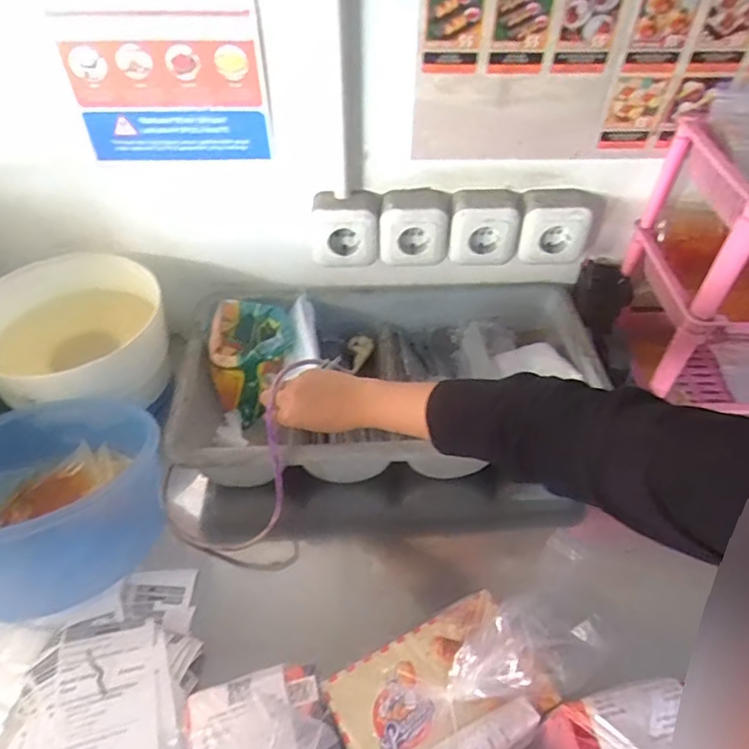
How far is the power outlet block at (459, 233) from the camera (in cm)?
72.0
